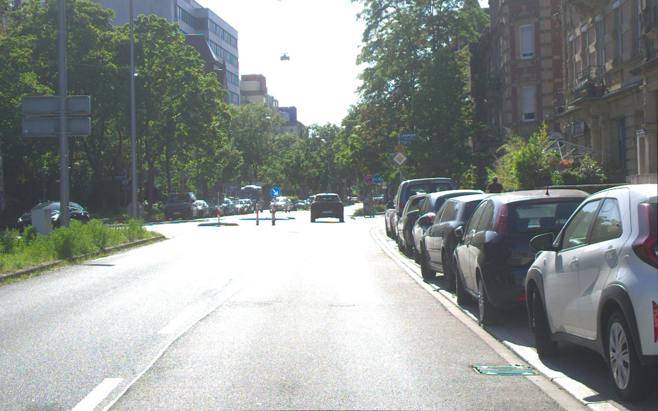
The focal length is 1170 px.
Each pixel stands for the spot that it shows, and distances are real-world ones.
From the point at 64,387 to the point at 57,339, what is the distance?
3.08 meters

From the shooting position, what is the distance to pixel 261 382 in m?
9.52

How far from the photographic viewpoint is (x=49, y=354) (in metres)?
11.1

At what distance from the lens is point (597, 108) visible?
140 ft

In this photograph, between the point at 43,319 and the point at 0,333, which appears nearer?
the point at 0,333

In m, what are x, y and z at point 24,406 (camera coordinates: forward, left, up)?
(8.56, 2.20, -1.49)

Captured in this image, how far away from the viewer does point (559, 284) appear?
33.0ft

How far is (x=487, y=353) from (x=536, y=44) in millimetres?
57983

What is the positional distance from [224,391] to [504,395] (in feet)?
7.14

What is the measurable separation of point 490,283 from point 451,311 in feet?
7.67

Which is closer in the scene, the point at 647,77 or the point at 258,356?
the point at 258,356

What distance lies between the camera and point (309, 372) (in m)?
10.1

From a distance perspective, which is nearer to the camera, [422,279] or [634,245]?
[634,245]

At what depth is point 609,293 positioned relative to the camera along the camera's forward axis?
28.3 feet

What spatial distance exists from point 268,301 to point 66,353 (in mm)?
5865

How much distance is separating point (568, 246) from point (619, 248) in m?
1.61

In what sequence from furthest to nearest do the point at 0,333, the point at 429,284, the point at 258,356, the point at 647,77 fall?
the point at 647,77 > the point at 429,284 > the point at 0,333 > the point at 258,356

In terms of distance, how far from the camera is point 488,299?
13.3 metres

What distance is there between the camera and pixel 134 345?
38.5 ft

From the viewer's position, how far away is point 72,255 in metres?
25.0

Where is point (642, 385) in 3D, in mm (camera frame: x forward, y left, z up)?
(8005, -2148, -1250)

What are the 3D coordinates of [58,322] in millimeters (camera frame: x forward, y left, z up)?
(13670, 3120, -1403)

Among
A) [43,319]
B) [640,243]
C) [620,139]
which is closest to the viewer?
[640,243]
